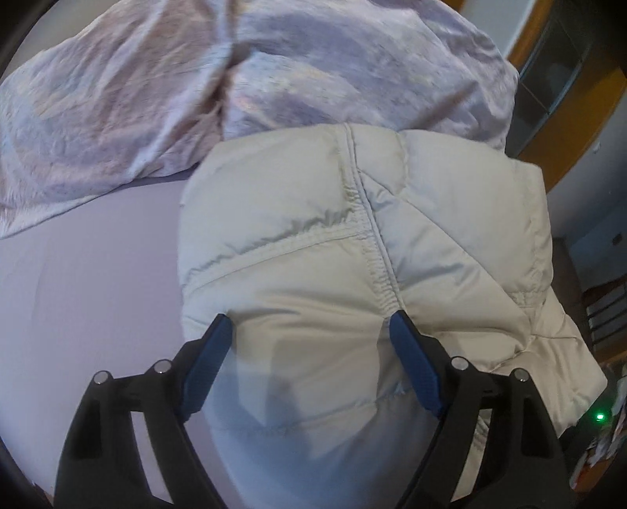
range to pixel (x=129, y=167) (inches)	9.7
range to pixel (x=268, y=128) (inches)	10.8
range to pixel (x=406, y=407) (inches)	3.7
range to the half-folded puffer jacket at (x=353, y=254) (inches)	4.8
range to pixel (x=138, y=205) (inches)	9.2
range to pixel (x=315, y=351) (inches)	4.3
